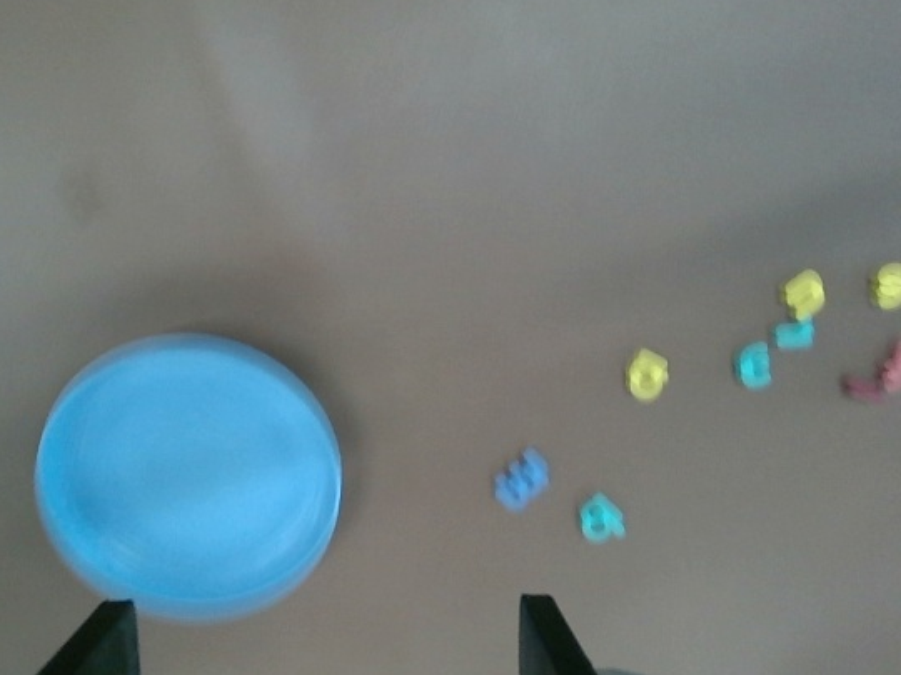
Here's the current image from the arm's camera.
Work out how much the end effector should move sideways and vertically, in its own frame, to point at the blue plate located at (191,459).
left by 113 mm; down by 25 mm
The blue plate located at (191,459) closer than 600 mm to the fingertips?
yes
